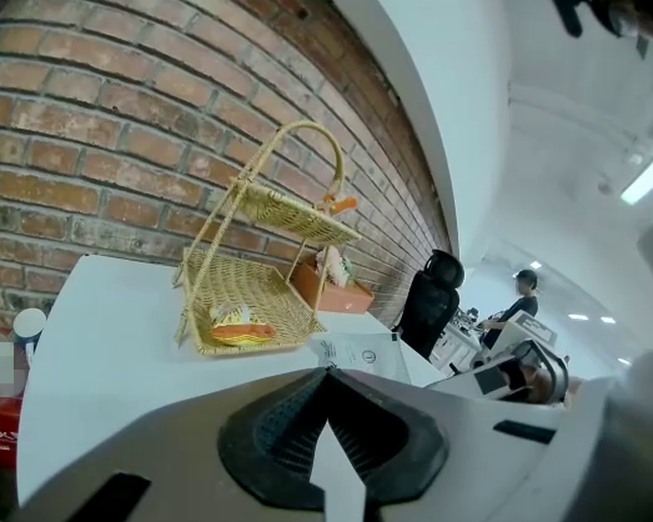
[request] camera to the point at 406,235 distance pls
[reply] It's about 1.015 m away.
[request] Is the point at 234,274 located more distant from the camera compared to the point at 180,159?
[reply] yep
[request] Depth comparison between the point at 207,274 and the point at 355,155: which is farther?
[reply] I'd go with the point at 355,155.
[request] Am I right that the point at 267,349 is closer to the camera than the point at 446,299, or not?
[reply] yep
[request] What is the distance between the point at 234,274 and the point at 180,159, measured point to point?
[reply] ~0.252 m
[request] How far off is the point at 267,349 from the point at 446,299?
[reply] About 0.916 m.
